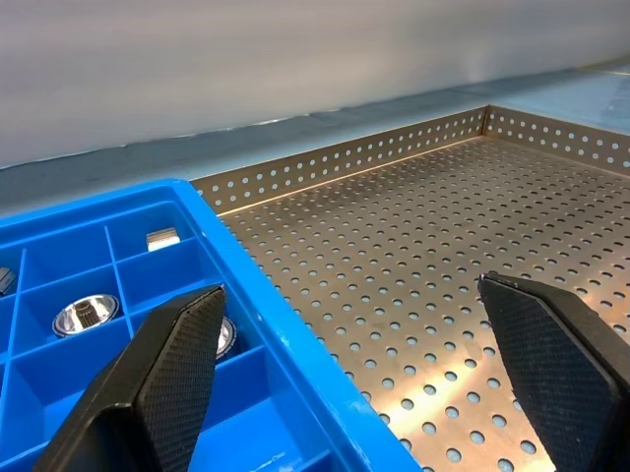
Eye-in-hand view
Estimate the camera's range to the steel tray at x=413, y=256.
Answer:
Approximately 33.4 centimetres
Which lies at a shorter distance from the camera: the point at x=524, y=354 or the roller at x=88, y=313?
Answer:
The point at x=524, y=354
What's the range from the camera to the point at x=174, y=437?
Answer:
Approximately 7.1 centimetres
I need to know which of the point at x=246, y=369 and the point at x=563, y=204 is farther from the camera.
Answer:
The point at x=563, y=204
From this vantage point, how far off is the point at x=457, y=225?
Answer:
Approximately 37.3 centimetres
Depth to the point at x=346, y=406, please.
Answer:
Approximately 12.9 centimetres
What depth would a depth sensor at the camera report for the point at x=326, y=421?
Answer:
Approximately 13.2 centimetres
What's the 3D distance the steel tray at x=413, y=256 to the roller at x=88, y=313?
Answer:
Approximately 24.4 centimetres
